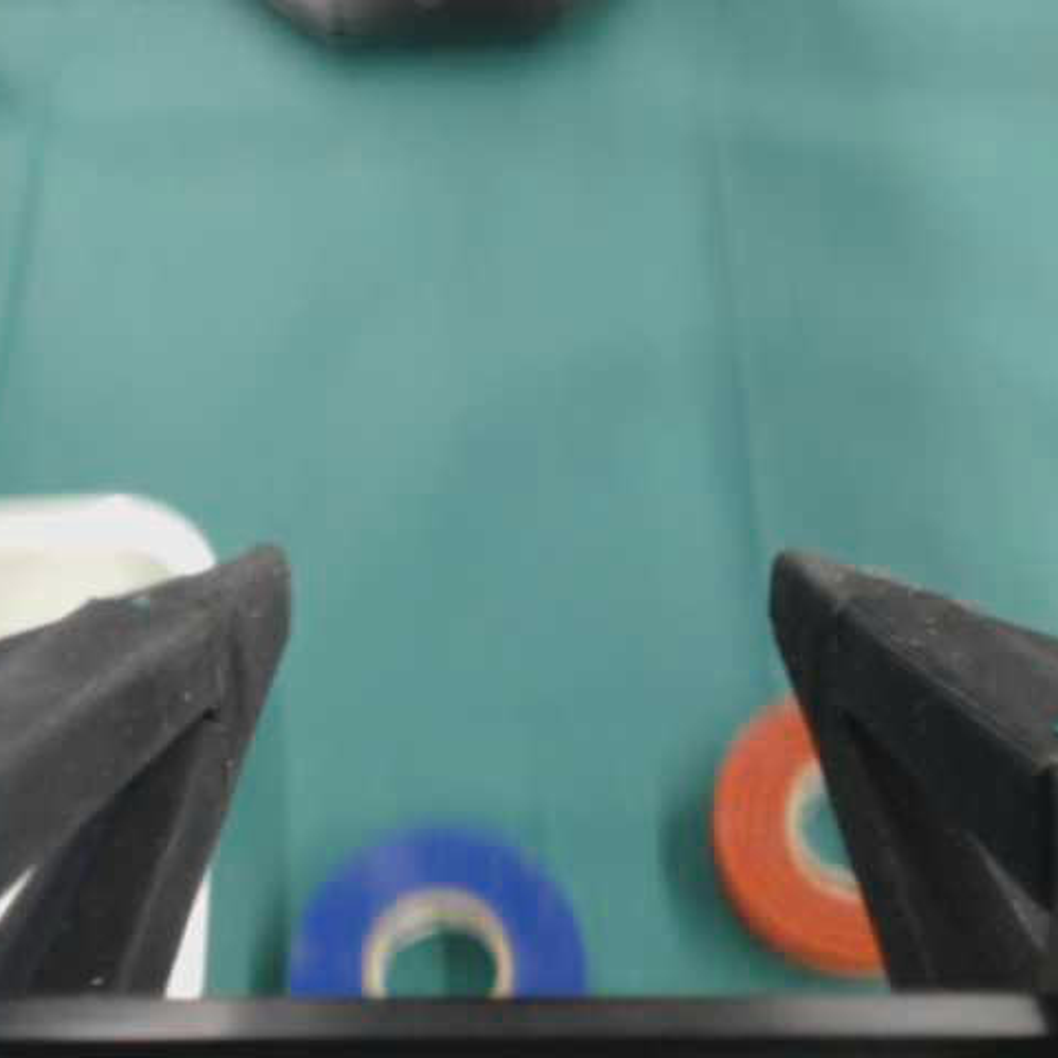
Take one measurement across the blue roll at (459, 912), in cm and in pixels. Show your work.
Physical size ≈ 7.1 cm
Opposite edges: (303, 912), (571, 912)
Apparent size = 571 - 303 = 268 px
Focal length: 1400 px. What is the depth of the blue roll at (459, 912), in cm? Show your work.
Distance = focal length · physical size / apparent size = 1400 · 7.1 / 268 = 37.1 cm
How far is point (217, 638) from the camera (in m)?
0.133
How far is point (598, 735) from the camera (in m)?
0.411
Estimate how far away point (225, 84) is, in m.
0.539
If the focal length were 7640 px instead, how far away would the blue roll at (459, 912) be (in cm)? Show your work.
Distance = focal length · physical size / apparent size = 7640 · 7.1 / 268 = 202.4 cm
